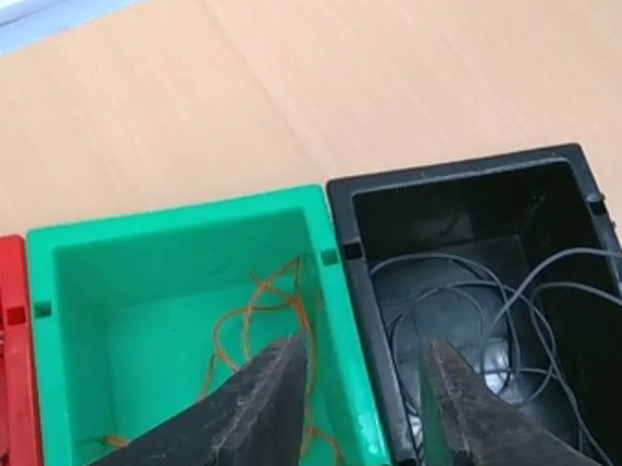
<question>Say whether the arm needs to shift left or right to align with the black plastic bin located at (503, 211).
Options: left | right</question>
<answer>right</answer>
<question>Determine if the end effector, advanced 80 millimetres along its pointing direction, would still be short of the black plastic bin.
Options: Yes | No</question>
<answer>Yes</answer>
